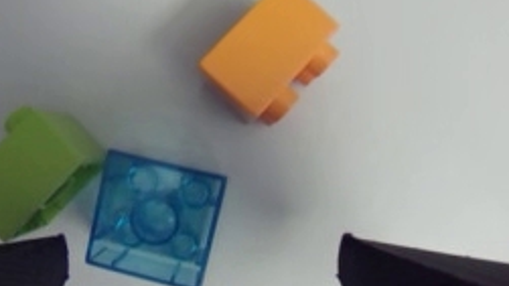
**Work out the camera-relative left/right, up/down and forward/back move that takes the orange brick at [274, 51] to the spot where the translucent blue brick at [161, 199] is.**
Left by 0.028 m, down by 0.036 m, forward by 0.008 m.

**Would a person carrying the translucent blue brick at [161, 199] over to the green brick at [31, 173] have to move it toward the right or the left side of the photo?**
Left.

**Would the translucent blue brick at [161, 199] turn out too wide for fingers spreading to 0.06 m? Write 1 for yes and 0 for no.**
0

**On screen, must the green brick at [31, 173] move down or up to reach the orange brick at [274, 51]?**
Up.

